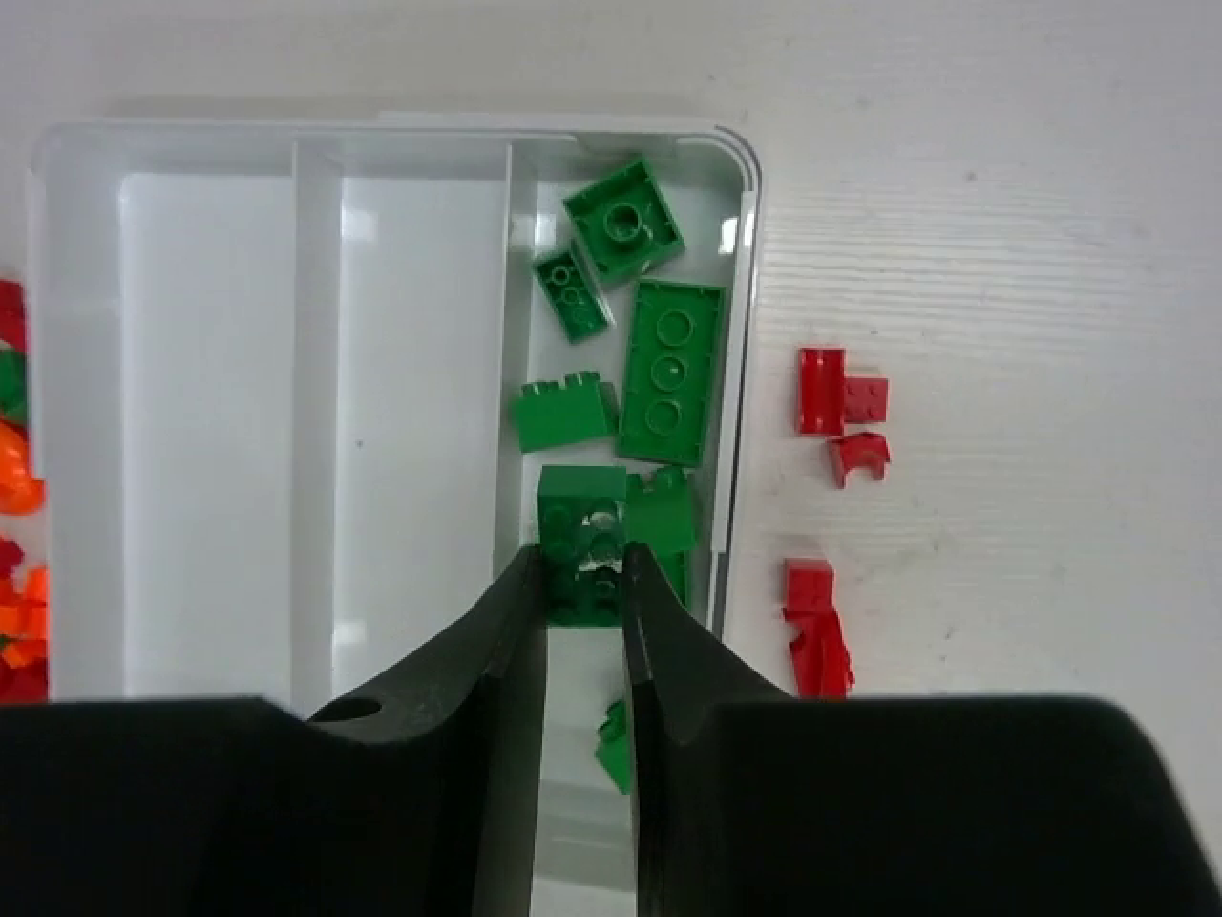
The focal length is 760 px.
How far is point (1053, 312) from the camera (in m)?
0.270
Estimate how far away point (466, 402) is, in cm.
29.8
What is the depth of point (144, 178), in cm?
30.9
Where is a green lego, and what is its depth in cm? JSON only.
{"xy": [621, 218], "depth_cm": 26.2}
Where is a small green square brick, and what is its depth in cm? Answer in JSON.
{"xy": [566, 285], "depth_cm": 27.3}
